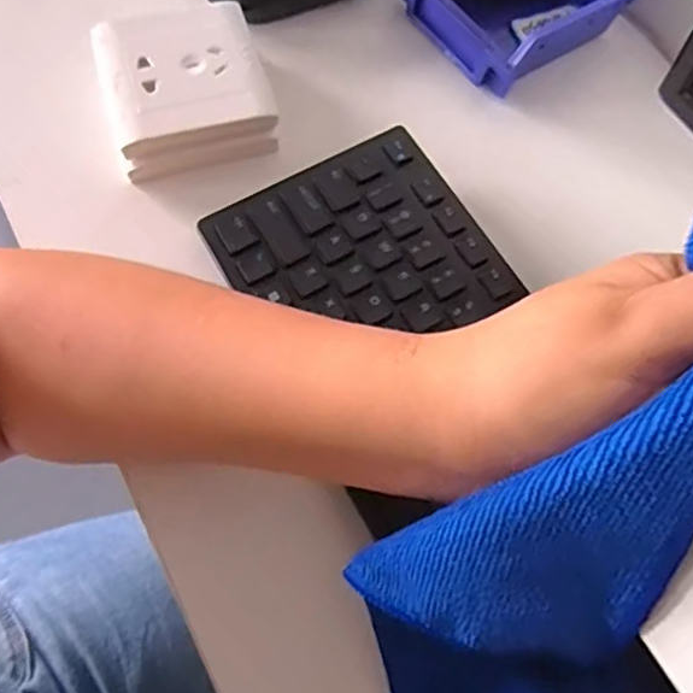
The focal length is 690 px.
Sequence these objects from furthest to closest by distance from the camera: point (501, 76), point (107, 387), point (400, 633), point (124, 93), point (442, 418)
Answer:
point (501, 76) > point (124, 93) > point (400, 633) > point (107, 387) > point (442, 418)

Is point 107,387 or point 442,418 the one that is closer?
point 442,418

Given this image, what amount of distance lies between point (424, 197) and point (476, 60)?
0.107 m

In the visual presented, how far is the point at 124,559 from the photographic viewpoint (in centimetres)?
47.6

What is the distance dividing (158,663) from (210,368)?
11.98 inches

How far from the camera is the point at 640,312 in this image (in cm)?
18.5

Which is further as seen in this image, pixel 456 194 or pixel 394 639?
pixel 456 194

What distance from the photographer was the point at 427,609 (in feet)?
0.748

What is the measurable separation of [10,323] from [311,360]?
12.2cm

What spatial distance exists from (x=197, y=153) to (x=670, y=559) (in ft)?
0.931

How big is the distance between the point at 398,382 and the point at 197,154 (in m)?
0.213

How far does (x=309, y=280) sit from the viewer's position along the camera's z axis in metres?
0.336

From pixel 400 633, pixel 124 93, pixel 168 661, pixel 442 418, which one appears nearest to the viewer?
pixel 442 418

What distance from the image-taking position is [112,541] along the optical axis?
1.604ft

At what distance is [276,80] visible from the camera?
389mm

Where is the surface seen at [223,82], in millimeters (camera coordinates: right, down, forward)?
(-66, -142, 359)

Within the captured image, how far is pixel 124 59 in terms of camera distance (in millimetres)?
357

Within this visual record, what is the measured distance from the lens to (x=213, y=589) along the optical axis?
31.1 centimetres

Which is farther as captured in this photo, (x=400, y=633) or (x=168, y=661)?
(x=168, y=661)

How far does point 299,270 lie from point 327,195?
45 millimetres

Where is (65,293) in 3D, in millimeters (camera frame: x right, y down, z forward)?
(-108, -20, 254)

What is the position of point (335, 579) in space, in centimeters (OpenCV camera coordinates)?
(-0.6, 10.5, 31.9)

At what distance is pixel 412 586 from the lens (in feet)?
0.750
